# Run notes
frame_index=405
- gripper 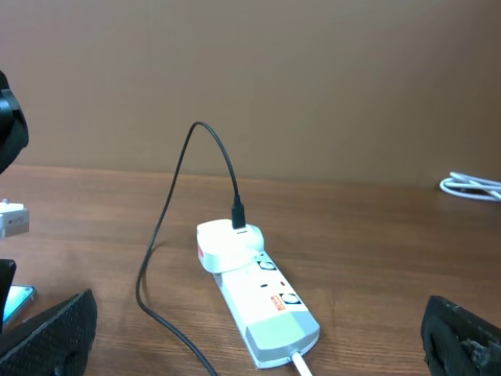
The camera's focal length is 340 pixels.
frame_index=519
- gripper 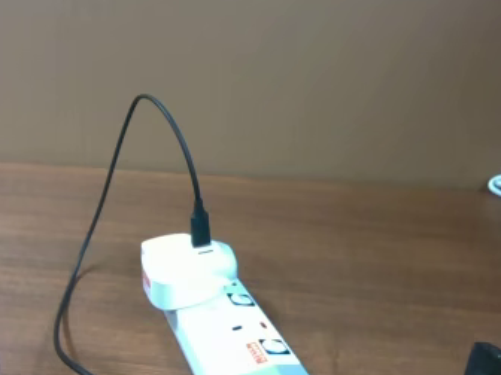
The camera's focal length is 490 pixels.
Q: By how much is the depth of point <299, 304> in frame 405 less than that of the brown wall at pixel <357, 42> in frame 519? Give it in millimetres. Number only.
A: 260
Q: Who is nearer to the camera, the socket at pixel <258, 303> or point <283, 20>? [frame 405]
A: socket at pixel <258, 303>
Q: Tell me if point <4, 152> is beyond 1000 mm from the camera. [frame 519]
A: no
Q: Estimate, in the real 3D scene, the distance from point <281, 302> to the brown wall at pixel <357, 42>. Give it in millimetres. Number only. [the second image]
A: 339
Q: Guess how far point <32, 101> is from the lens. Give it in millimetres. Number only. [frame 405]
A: 621
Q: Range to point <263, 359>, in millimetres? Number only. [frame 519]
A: 315
